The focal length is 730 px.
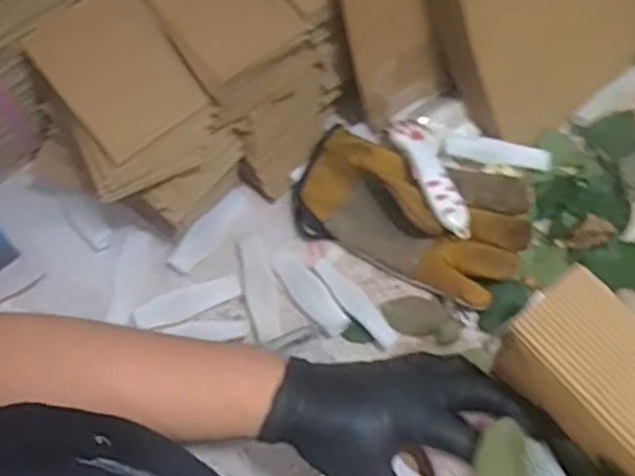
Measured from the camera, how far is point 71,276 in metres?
0.630

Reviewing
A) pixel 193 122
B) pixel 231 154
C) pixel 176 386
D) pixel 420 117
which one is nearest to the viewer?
pixel 176 386

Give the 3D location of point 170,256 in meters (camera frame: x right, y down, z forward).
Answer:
(-0.126, 0.016, 0.624)

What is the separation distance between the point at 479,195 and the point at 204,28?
0.257 metres

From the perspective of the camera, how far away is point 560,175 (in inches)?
24.93

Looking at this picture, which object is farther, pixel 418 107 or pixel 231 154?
pixel 418 107

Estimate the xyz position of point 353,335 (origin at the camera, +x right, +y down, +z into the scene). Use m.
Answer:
(0.029, 0.078, 0.588)

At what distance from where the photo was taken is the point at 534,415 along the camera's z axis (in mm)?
453

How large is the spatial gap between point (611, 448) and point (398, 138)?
0.309 metres

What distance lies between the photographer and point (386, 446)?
0.416 metres

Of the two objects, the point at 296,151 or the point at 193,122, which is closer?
the point at 193,122

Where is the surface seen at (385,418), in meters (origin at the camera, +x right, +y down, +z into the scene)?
(0.039, 0.102, 0.415)

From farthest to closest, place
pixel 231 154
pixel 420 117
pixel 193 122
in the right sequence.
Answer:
pixel 420 117 → pixel 231 154 → pixel 193 122

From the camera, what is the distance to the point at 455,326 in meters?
0.580

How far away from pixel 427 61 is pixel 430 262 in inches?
6.87

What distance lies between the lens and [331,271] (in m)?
0.608

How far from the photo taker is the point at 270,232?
624 millimetres

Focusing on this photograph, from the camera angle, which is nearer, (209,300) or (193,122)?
(193,122)

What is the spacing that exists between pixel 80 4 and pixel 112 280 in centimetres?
23.1

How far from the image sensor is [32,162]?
64.7 cm

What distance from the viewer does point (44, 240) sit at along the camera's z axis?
63.4cm

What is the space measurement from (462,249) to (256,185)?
7.24 inches

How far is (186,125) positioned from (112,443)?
26.4 cm
